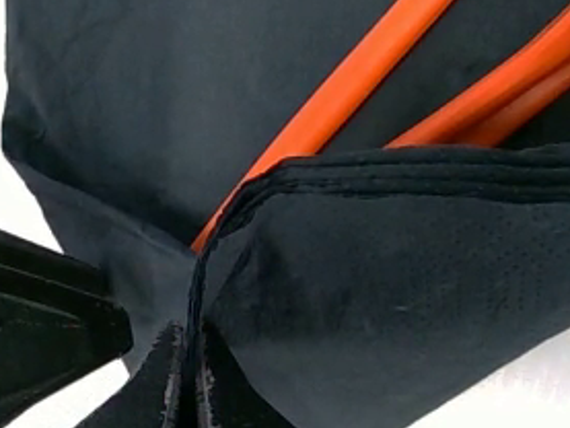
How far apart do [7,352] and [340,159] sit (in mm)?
80

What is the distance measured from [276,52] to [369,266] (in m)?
0.051

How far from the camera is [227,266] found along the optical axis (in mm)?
172

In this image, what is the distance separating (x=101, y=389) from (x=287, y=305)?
3.34 inches

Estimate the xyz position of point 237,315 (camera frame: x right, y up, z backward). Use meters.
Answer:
(-0.010, -0.022, -0.174)

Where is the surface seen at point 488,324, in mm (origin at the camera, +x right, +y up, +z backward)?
(38, -21, -154)

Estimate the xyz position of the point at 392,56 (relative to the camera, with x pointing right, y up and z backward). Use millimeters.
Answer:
(20, 30, -161)

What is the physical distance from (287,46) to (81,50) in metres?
0.062

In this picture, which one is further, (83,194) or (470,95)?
(83,194)

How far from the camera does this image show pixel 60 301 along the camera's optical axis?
16.8 centimetres

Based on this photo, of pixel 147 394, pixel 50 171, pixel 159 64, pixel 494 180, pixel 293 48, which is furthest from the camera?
pixel 50 171

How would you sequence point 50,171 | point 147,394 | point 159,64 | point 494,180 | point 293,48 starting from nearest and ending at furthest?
1. point 147,394
2. point 494,180
3. point 293,48
4. point 159,64
5. point 50,171

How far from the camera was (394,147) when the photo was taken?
162 mm

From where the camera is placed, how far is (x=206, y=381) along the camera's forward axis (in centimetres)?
11.5

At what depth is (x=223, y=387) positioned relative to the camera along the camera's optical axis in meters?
0.112

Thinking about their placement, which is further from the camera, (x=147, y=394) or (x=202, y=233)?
(x=202, y=233)

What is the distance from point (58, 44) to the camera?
0.689ft

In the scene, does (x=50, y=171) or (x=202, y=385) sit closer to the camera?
(x=202, y=385)

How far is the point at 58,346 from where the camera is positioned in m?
0.173

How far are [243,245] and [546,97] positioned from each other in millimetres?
65

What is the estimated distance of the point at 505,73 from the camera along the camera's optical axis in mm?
149

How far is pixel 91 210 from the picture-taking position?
0.679 ft

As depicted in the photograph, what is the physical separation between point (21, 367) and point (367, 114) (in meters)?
0.091
